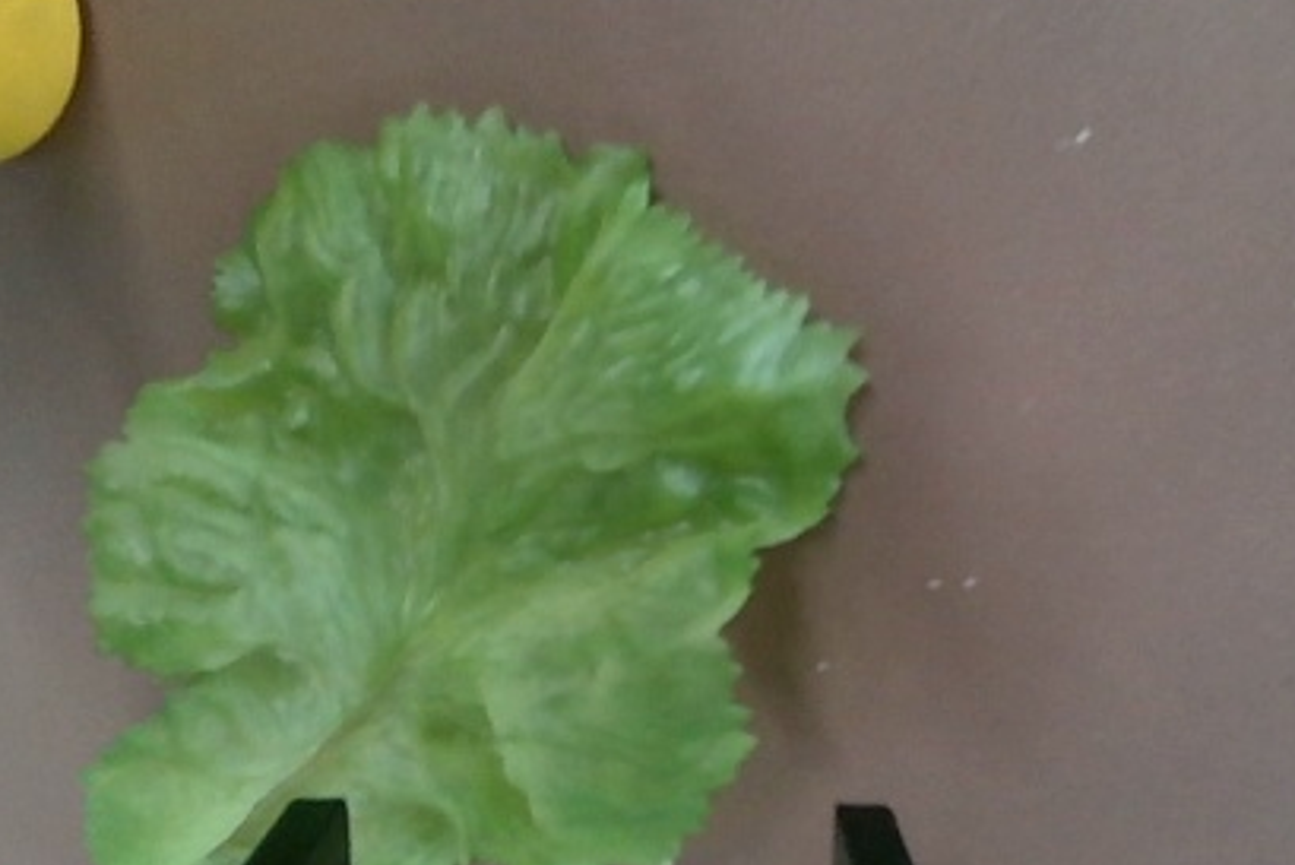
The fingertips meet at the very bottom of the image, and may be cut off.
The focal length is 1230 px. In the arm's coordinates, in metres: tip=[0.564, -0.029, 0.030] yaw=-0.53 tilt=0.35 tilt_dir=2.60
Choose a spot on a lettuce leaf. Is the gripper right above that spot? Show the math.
Lettuce leaf: at (467, 521)
Spot straight below the gripper: (645, 807)
Gap right in the picture ≈ -0.033 m
Gap up in the picture ≈ 0.040 m
Picture right, in the arm's axes = (cos(yaw), sin(yaw)) = (cos(-0.53), sin(-0.53)) = (0.863, -0.506)
Picture up, in the arm's axes = (-sin(yaw), cos(yaw)) = (0.506, 0.863)
Move = gap right × picture right + gap up × picture up = -0.033 × (0.863, -0.506) + 0.040 × (0.506, 0.863) = (-0.008, 0.051) m
New position = tip + move = (0.564, -0.029) + (-0.008, 0.051) = (0.556, 0.022) m
Distance to move = √((-0.008)² + 0.051²) = 0.052 m
Lined up (within 0.02 m)? 0.052 ≥ 0.02, so no
